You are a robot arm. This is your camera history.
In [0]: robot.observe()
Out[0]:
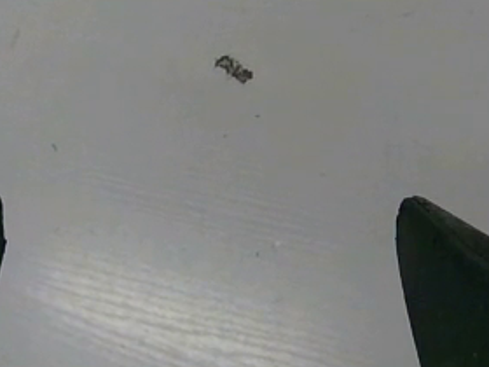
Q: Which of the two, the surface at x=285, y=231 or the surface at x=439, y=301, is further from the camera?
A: the surface at x=285, y=231
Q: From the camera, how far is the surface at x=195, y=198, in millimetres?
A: approx. 418mm
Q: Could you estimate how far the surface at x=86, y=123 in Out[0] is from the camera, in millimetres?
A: approx. 455mm
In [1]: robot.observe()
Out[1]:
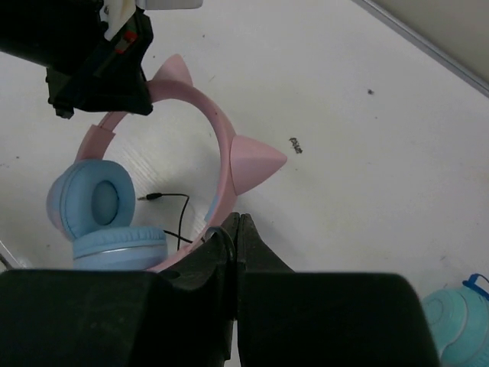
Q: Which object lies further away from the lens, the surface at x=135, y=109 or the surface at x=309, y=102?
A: the surface at x=309, y=102
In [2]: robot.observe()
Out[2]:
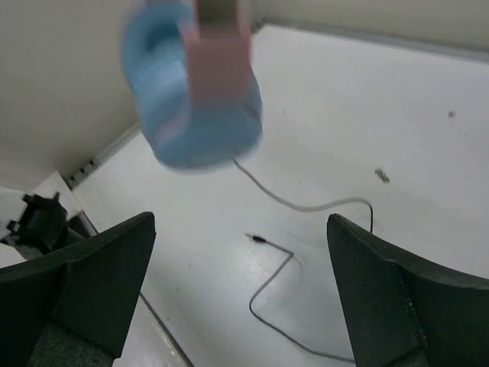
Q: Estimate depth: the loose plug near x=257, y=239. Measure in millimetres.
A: approx. 470mm
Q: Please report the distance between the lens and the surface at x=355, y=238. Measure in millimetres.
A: approx. 110mm
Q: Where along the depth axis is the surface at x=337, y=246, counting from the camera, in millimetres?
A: approx. 133mm
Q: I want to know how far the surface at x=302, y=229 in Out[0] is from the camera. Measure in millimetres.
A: approx. 396mm
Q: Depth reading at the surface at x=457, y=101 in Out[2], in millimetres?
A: approx. 510mm
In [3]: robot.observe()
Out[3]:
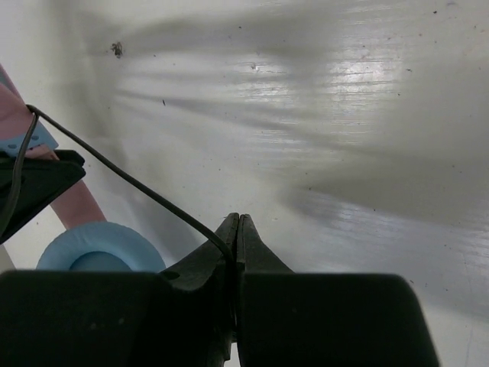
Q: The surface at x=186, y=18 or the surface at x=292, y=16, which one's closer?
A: the surface at x=292, y=16
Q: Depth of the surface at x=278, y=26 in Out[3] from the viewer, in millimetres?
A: approx. 129mm
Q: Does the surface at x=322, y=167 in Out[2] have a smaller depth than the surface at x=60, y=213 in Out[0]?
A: no
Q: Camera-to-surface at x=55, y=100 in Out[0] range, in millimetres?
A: approx. 468mm
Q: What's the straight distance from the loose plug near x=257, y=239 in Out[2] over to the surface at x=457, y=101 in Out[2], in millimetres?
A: approx. 417mm
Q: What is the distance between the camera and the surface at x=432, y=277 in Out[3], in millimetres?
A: approx. 134mm
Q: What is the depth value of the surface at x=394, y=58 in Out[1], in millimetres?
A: approx. 530mm
